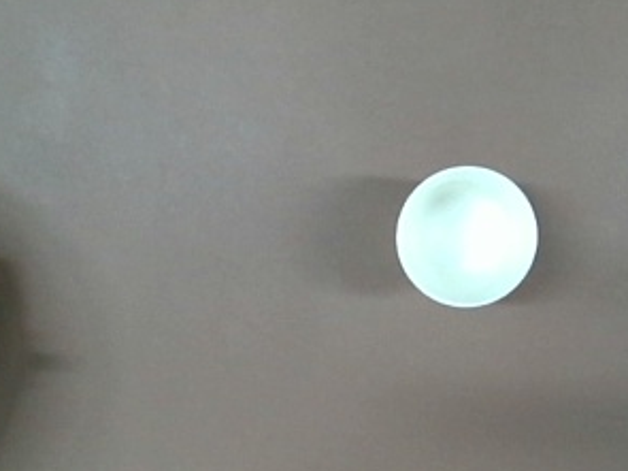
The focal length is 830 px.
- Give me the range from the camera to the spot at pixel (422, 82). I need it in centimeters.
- About 52.8 cm.
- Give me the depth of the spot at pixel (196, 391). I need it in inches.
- Somewhere near 21.6 in.
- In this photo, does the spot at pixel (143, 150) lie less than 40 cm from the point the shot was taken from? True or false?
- false
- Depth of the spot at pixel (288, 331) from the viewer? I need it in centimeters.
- Maybe 54.1 cm.
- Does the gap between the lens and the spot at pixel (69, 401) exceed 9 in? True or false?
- true
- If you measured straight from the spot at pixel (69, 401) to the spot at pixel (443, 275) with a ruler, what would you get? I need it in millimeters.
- It's about 269 mm.
